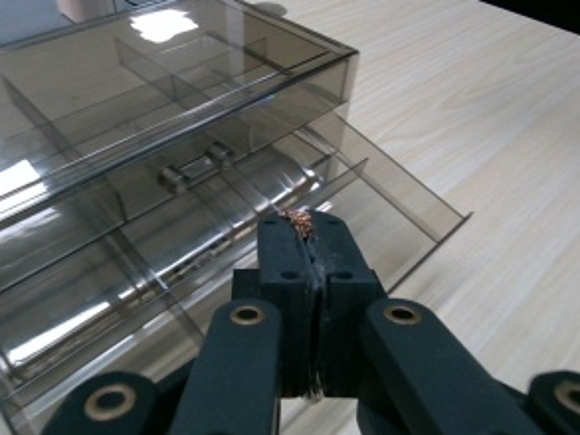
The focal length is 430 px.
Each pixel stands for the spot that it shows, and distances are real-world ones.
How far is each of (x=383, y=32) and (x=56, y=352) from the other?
1.604ft

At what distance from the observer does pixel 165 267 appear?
10.12 inches

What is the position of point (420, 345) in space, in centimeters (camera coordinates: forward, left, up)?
(6.5, -1.9, -1.9)

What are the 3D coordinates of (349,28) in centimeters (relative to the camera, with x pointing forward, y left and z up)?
(52.5, -7.2, 23.1)

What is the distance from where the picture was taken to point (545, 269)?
11.28 inches

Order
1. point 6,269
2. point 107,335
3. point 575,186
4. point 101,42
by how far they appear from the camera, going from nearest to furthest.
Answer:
1. point 6,269
2. point 107,335
3. point 101,42
4. point 575,186

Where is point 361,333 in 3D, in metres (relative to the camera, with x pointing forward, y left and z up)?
(0.074, -0.012, -0.020)

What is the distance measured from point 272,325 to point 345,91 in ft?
0.690

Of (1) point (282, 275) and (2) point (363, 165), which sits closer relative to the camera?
(1) point (282, 275)

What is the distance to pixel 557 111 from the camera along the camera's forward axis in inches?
16.62

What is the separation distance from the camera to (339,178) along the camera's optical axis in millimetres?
310

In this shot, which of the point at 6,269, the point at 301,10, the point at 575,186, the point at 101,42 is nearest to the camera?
the point at 6,269

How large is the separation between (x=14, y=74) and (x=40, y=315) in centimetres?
13.4

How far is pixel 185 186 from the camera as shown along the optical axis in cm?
18.5

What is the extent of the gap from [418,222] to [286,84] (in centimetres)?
14.1

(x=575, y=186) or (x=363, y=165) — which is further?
(x=575, y=186)

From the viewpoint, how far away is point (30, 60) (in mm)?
232

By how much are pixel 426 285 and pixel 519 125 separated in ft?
0.725

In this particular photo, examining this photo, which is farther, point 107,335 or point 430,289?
point 430,289

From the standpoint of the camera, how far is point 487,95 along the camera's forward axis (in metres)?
0.436

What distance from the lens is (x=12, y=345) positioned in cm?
21.5

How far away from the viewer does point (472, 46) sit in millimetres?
516

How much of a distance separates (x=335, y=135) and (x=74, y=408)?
24.1 cm
